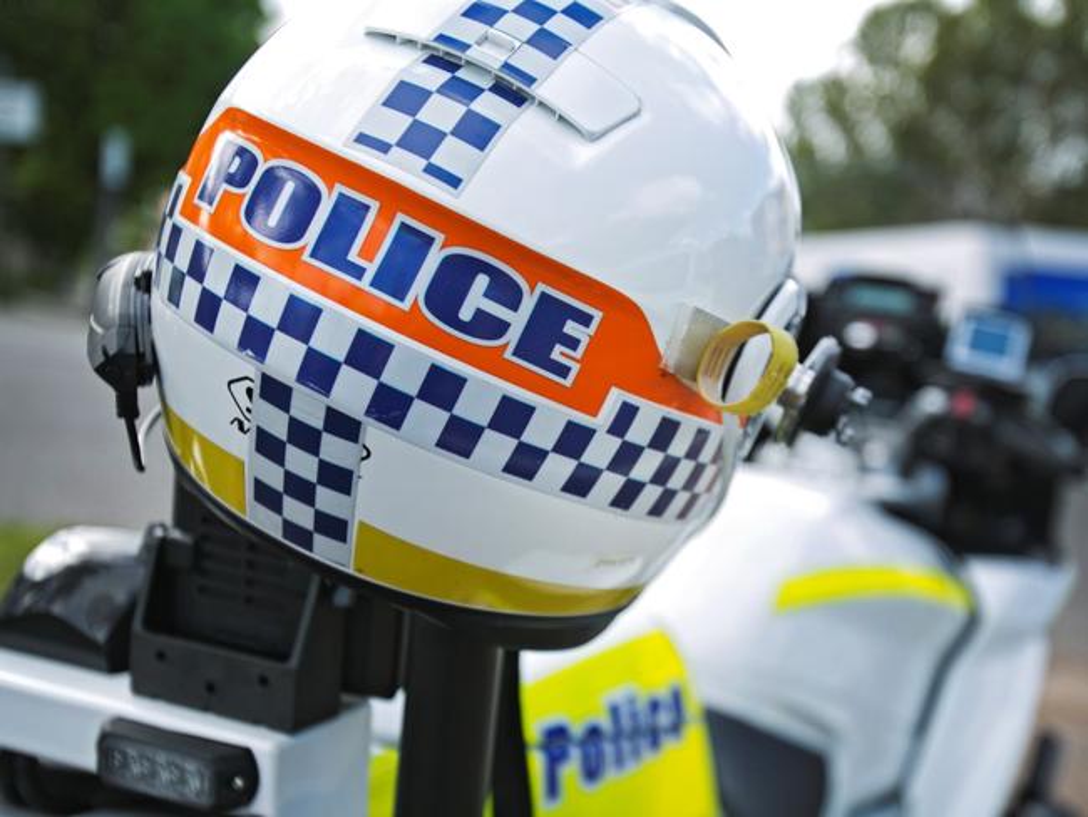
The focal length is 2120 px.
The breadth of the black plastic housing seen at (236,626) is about 0.08 metres.
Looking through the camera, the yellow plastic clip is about 0.86 metres away.
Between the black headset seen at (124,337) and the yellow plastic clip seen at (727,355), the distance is 0.25 metres.
